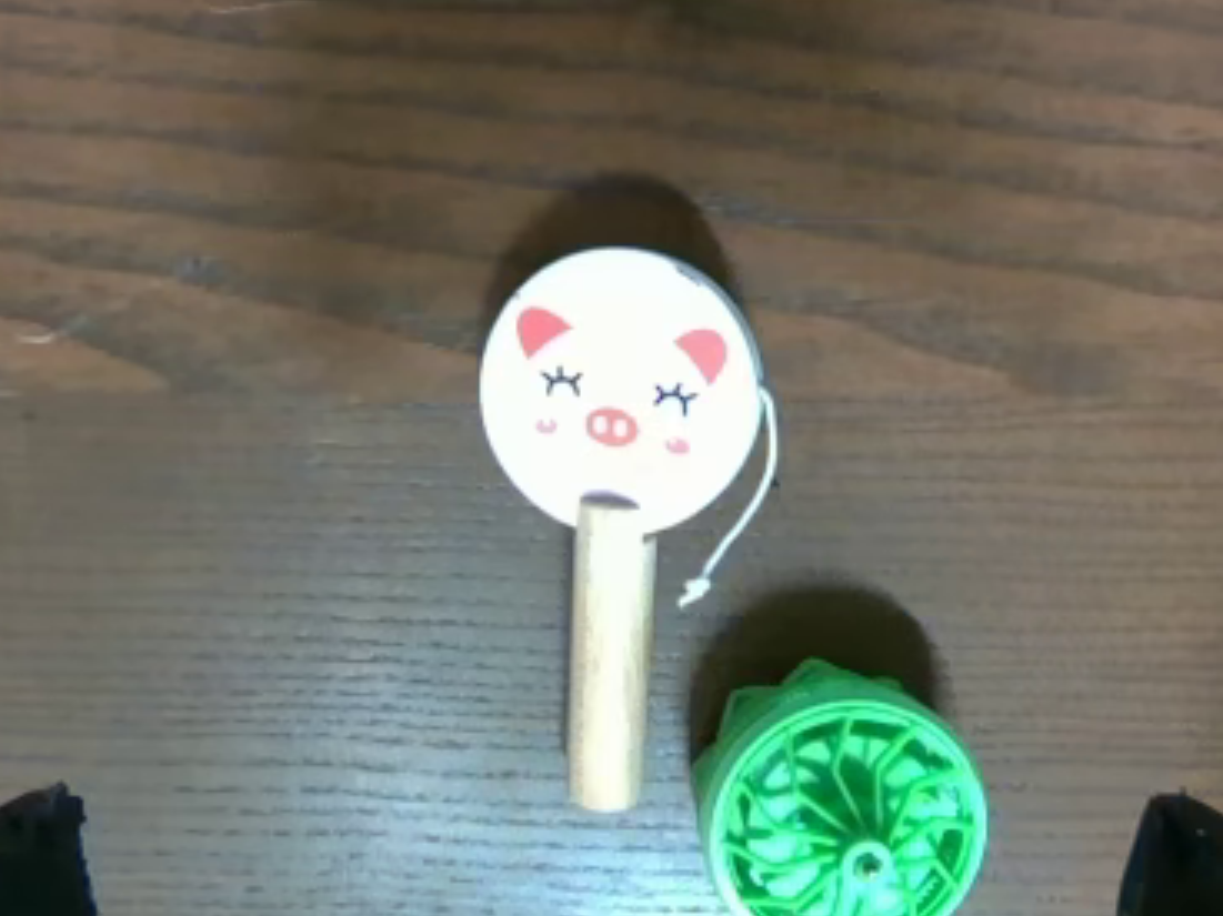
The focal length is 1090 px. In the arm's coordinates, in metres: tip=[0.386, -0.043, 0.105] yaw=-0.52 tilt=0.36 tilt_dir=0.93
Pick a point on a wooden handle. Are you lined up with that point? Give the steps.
Wooden handle: at (618, 551)
Going straight down, the gripper lands at: (557, 584)
Offset right in the picture: about 0.010 m
Offset up in the picture: about 0.010 m
Picture right, in the arm's axes = (cos(yaw), sin(yaw)) = (cos(-0.52), sin(-0.52)) = (0.868, -0.497)
Picture up, in the arm's axes = (-sin(yaw), cos(yaw)) = (0.497, 0.868)
Move = offset right * picture right + offset up * picture up = 0.010 * (0.868, -0.497) + 0.010 * (0.497, 0.868) = (0.014, 0.004) m
New position = tip + move = (0.386, -0.043) + (0.014, 0.004) = (0.400, -0.039) m
Length of the move = sqrt(0.014^2 + 0.004^2) = 0.015 m
Lined up (within 0.02 m)? 0.015 < 0.02, so yes
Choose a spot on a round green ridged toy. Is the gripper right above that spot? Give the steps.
Round green ridged toy: at (838, 787)
Going straight down, the gripper lands at: (557, 584)
Offset right in the picture: about 0.050 m
Offset up in the picture: about -0.030 m
Picture right, in the arm's axes = (cos(yaw), sin(yaw)) = (cos(-0.52), sin(-0.52)) = (0.868, -0.497)
Picture up, in the arm's axes = (-sin(yaw), cos(yaw)) = (0.497, 0.868)
Move = offset right * picture right + offset up * picture up = 0.050 * (0.868, -0.497) + (-0.030) * (0.497, 0.868) = (0.028, -0.051) m
New position = tip + move = (0.386, -0.043) + (0.028, -0.051) = (0.414, -0.094) m
Length of the move = sqrt(0.028^2 + (-0.051)^2) = 0.058 m
Lined up (within 0.02 m)? 0.058 >= 0.02, so no
